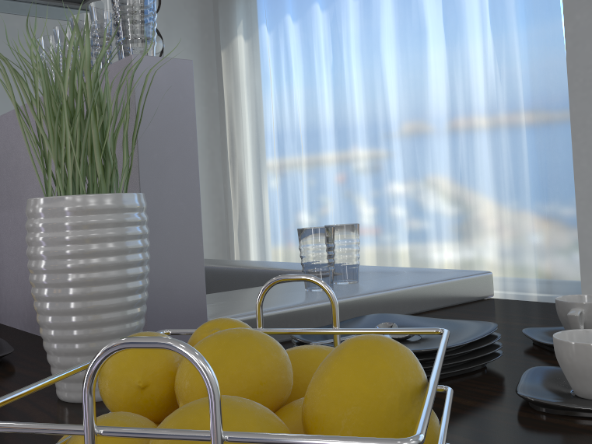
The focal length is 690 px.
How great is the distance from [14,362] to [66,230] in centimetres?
40

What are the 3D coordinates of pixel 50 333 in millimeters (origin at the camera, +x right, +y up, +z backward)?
(-288, -131, -805)

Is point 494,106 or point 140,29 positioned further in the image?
point 494,106

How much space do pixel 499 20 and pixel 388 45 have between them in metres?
0.82

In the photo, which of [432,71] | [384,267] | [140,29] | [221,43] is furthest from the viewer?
[221,43]

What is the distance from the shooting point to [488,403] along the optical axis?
74 centimetres

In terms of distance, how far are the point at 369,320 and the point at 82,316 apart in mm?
420

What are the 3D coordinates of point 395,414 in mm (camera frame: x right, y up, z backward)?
(40, -78, -285)

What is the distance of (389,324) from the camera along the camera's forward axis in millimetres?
976

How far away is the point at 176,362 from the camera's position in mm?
366

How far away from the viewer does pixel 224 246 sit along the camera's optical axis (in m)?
6.16

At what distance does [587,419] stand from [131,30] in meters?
0.79

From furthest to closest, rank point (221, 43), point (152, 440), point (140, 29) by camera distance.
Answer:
1. point (221, 43)
2. point (140, 29)
3. point (152, 440)

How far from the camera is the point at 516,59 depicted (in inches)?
151

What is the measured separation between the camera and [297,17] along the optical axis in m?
5.09

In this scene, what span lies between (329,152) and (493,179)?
1412 mm

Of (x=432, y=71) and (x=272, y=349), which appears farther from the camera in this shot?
(x=432, y=71)

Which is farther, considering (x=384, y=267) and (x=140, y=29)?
(x=384, y=267)

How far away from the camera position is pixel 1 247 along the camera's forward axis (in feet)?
4.81

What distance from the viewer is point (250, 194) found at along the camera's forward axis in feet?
18.9

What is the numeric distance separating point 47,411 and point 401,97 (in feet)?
12.6

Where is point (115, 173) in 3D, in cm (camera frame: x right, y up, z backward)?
(-22, 6, -81)

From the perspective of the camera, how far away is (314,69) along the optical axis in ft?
16.6
